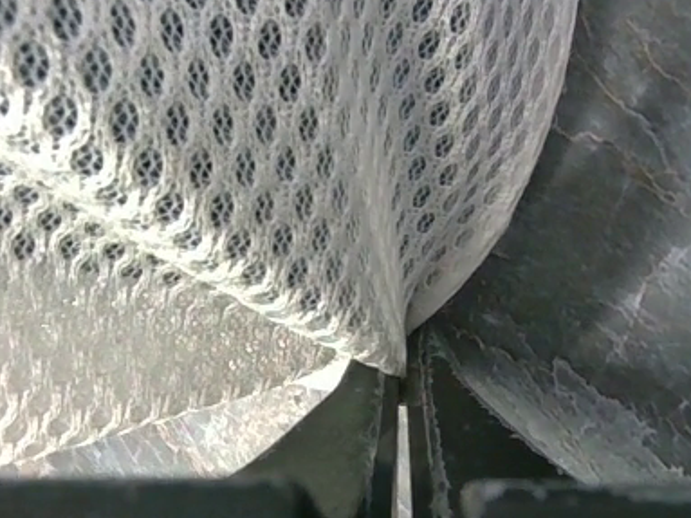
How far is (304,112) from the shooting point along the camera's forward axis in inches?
3.28

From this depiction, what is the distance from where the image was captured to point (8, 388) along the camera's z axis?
9.6cm

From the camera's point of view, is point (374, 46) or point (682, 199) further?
point (682, 199)

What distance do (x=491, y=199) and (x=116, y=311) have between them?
57 millimetres

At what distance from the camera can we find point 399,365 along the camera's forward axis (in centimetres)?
11.7

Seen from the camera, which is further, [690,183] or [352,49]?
[690,183]

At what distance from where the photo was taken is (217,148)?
7.9 centimetres

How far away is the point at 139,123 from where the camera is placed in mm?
73

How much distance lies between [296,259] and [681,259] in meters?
0.064

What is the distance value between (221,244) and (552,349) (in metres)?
0.074

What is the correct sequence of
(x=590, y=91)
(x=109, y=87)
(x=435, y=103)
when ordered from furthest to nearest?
1. (x=590, y=91)
2. (x=435, y=103)
3. (x=109, y=87)

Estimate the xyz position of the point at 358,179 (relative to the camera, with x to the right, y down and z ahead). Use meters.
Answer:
(0.002, -0.010, 0.094)

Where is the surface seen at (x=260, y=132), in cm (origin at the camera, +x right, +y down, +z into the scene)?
(-0.8, -1.3, 8.1)

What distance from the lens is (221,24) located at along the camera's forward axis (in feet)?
0.243

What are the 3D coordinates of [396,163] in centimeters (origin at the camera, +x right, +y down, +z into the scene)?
(0.7, -1.3, 10.3)

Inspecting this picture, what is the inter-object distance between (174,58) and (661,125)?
7.7cm

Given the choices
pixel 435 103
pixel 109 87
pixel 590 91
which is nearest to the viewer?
pixel 109 87

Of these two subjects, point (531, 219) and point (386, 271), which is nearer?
point (386, 271)

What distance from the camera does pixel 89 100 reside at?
0.070 meters

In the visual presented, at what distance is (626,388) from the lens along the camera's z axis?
128 millimetres

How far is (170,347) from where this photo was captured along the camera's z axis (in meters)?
0.110
